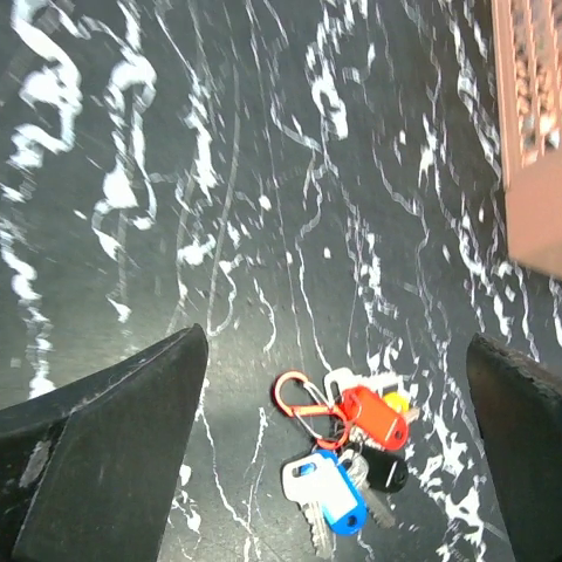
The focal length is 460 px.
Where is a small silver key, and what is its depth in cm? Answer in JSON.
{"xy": [356, 471], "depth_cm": 25.8}
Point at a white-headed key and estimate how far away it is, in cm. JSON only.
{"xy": [302, 479], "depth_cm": 24.2}
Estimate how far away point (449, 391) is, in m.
0.309
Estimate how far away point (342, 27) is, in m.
0.352
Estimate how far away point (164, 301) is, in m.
0.231
